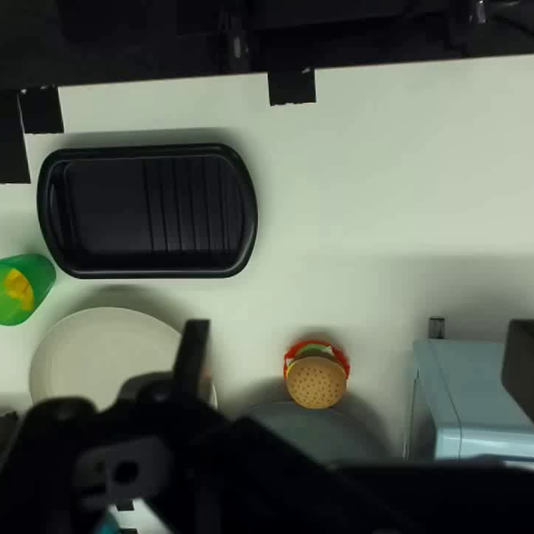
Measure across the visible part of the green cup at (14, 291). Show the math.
Real size ≈ 7.9 cm
Opposite edges: (8, 257), (21, 322)
Apparent size = √((21 − 8)² + (322 − 257)²) = 66 px
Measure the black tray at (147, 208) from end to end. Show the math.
Real size ≈ 25.5 cm
Opposite edges: (38, 211), (257, 210)
Apparent size = √((257 − 38)² + (211 − 210)²) = 219 px
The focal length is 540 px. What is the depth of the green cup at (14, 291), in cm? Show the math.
Depth = focal length × real size ÷ apparent size = 540 × 7.9 ÷ 66 = 64.6 cm
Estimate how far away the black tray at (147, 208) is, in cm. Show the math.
Depth = focal length × real size ÷ apparent size = 540 × 25.5 ÷ 219 = 62.9 cm
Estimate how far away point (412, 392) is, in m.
0.624
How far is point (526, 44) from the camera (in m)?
1.207
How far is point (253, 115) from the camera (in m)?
0.594
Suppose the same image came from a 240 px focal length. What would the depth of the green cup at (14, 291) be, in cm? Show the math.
Depth = focal length × real size ÷ apparent size = 240 × 7.9 ÷ 66 = 28.7 cm
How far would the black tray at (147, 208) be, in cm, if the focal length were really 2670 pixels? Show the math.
Depth = focal length × real size ÷ apparent size = 2670 × 25.5 ÷ 219 = 310.9 cm
